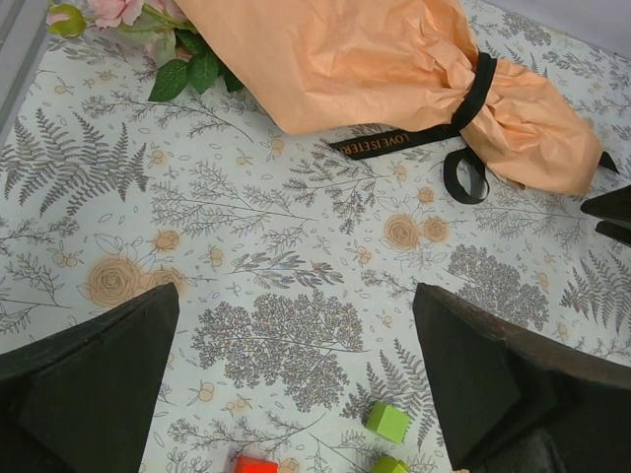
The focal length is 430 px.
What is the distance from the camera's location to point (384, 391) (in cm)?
39.1

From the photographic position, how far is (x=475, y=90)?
1.473 feet

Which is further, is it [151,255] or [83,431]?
[151,255]

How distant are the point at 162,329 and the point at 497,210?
0.45 meters

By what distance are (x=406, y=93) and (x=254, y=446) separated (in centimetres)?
34.8

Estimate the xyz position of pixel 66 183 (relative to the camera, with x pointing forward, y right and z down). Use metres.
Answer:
(0.359, -0.217, -0.046)

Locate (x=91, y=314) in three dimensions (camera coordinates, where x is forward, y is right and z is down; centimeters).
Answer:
(33.6, -18.2, 6.4)

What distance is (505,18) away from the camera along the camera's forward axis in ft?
1.95

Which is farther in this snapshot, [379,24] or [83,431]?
[379,24]

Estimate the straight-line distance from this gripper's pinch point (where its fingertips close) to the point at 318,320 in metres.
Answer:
0.25

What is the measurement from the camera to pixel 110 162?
0.38 meters

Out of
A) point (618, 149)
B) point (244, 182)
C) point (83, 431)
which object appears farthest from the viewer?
point (618, 149)

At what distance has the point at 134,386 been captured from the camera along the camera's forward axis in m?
0.11

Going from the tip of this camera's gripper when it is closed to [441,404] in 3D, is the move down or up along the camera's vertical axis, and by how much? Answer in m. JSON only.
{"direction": "down", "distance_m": 0.028}

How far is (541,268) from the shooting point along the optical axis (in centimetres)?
48.7

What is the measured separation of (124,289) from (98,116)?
0.16m

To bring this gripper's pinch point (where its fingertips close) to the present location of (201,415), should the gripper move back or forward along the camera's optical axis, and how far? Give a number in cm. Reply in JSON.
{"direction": "forward", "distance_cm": 19.0}

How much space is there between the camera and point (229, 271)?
1.245 feet

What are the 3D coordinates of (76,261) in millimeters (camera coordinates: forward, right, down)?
(344, -199, 21)

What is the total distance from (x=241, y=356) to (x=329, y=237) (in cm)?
14.0

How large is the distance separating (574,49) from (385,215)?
16.73 inches

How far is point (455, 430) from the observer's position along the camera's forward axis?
0.363 ft

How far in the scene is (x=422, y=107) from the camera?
420 mm

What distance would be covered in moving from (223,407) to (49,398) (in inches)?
11.68

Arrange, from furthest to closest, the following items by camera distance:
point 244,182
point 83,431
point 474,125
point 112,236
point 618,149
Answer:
point 618,149 → point 474,125 → point 244,182 → point 112,236 → point 83,431

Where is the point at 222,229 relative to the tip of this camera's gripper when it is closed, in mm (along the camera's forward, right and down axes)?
(240, -79, -27)
